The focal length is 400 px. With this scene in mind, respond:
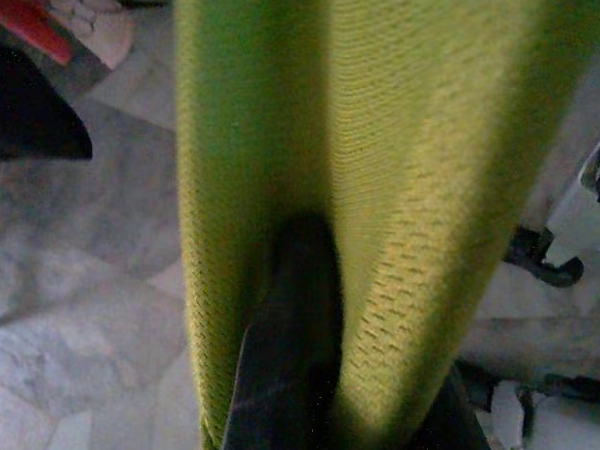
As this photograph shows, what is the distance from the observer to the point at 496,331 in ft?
2.058

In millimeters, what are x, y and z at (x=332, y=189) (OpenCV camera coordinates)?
(7, -8, 86)

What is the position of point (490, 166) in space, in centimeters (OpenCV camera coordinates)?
(2.9, -0.9, 5.9)

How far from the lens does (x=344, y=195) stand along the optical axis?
8.0 centimetres

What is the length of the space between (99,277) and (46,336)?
0.496 ft

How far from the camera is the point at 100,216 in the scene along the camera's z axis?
0.772 metres

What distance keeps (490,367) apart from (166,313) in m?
0.560

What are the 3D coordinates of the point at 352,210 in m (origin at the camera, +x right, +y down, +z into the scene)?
(0.010, -0.003, 0.077)

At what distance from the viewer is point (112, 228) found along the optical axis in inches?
30.04

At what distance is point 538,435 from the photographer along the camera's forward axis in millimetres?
347

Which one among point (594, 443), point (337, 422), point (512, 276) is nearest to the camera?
point (337, 422)

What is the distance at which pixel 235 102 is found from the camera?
80 mm

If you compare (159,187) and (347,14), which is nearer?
(347,14)

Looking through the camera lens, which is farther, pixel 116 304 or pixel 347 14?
pixel 116 304

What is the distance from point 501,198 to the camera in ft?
0.197

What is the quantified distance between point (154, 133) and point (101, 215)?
0.192 meters

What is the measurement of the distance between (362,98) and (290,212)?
0.031 m

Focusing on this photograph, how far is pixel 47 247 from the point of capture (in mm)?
780

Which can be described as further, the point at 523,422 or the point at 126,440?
the point at 126,440

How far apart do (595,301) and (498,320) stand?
5.98 inches

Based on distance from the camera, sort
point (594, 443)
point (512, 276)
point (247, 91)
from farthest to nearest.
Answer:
point (512, 276) > point (594, 443) > point (247, 91)

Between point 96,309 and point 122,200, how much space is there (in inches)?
8.42

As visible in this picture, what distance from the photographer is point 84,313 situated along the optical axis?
2.441ft
